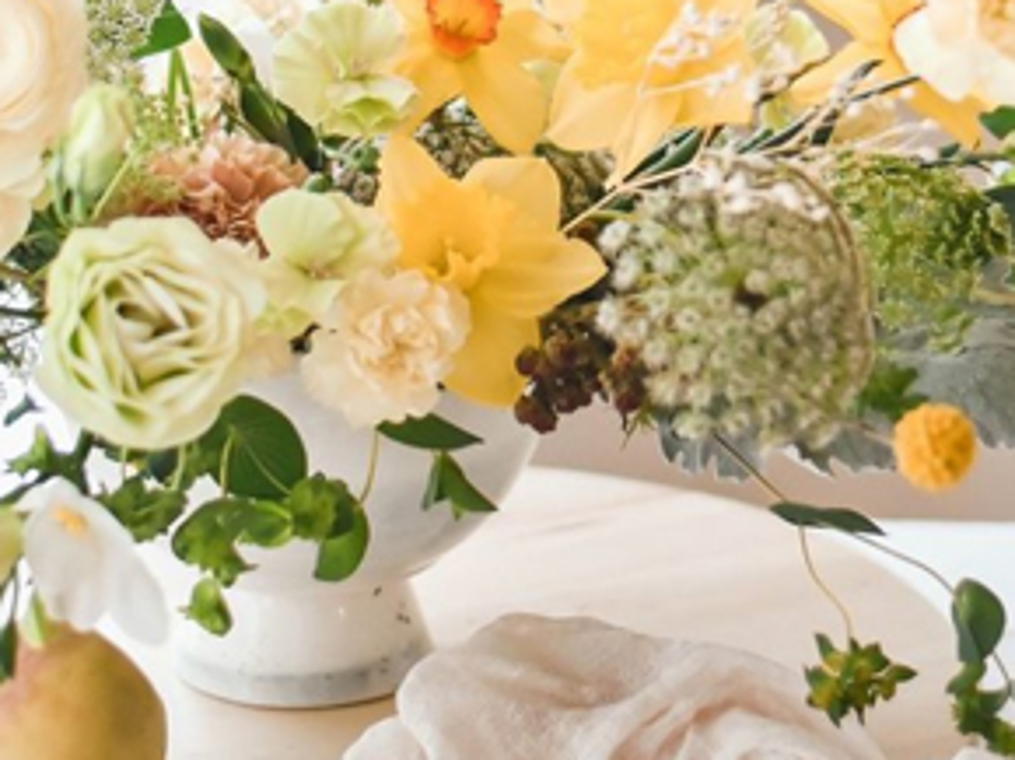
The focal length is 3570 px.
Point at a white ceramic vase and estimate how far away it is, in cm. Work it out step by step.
Location: (369, 604)
Endpoints: (243, 702), (477, 408)
Size in pixels = √((477 - 243)² + (702 - 408)²) = 376 px
Actual size ≈ 14.5 cm
Depth = focal length × actual size / size in pixels = 3570 × 14.5 / 376 = 137.7 cm
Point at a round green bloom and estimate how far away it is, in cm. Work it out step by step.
Location: (740, 309)
Endpoints: (712, 155), (768, 446)
Size in pixels = √((768 - 712)² + (446 - 155)²) = 296 px
Actual size ≈ 9.2 cm
Depth = focal length × actual size / size in pixels = 3570 × 9.2 / 296 = 111.0 cm
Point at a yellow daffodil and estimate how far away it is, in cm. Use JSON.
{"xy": [656, 40], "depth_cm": 119.1}
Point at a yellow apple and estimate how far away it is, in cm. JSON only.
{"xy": [68, 740], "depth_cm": 124.1}
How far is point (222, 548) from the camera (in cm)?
112.3
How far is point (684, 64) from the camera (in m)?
1.183
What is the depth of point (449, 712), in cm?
124.2
